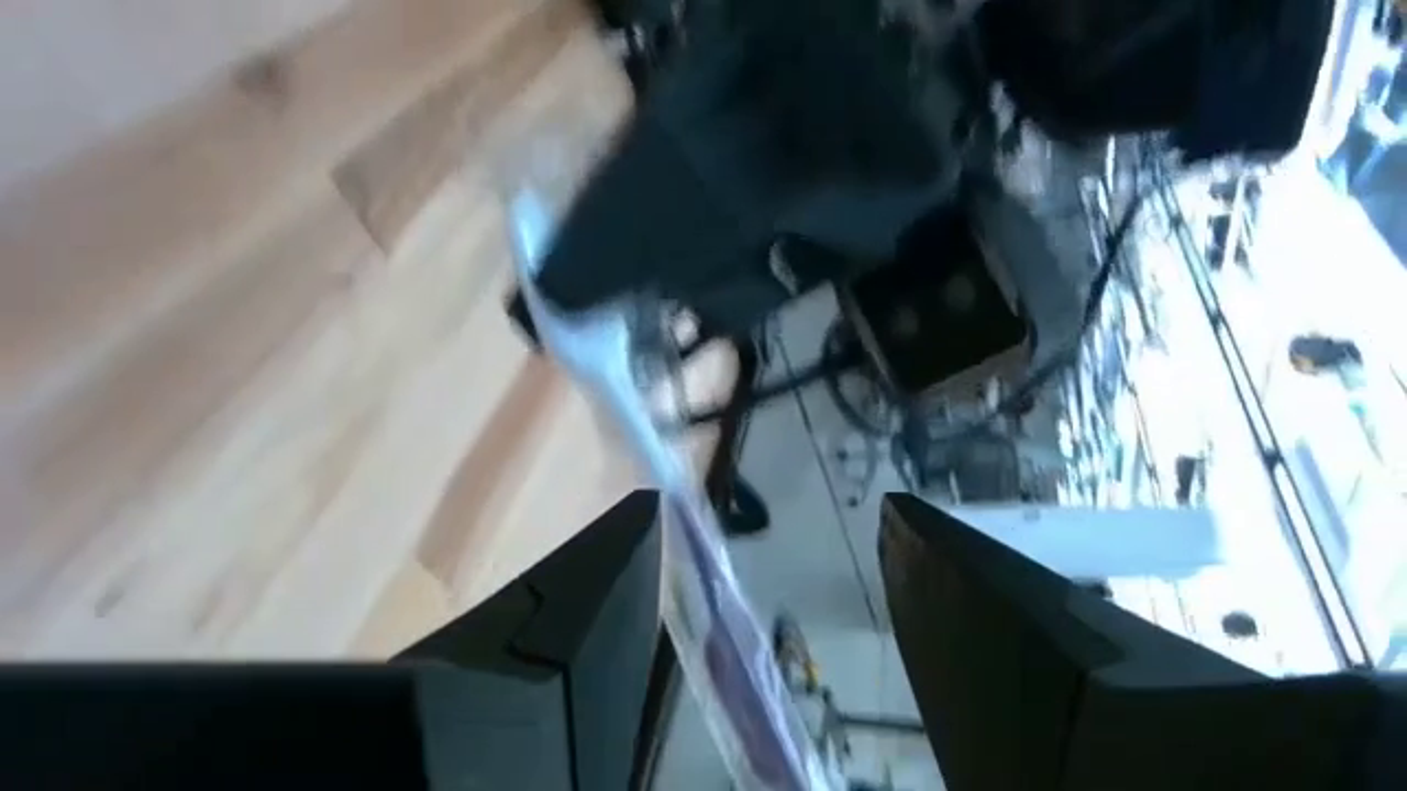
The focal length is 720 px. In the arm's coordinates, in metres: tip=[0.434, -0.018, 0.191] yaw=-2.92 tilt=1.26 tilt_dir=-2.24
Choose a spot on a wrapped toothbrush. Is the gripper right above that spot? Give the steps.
Wrapped toothbrush: pixel (708, 565)
Spot straight below the gripper: (687, 521)
Error right in the picture ~ 0.004 m
Error up in the picture ~ -0.007 m
Picture right, in the arm's axes = (cos(yaw), sin(yaw)) = (cos(-2.92), sin(-2.92)) = (-0.976, -0.220)
Picture up, in the arm's axes = (-sin(yaw), cos(yaw)) = (0.220, -0.976)
Move = error right * picture right + error up * picture up = 0.004 * (-0.976, -0.220) + (-0.007) * (0.220, -0.976) = (-0.005, 0.006) m
Target = tip + move = (0.434, -0.018) + (-0.005, 0.006) = (0.429, -0.012) m
Length of the move = sqrt((-0.005)**2 + 0.006**2) = 0.008 m
Lined up (within 0.02 m)? 0.008 < 0.02, so yes
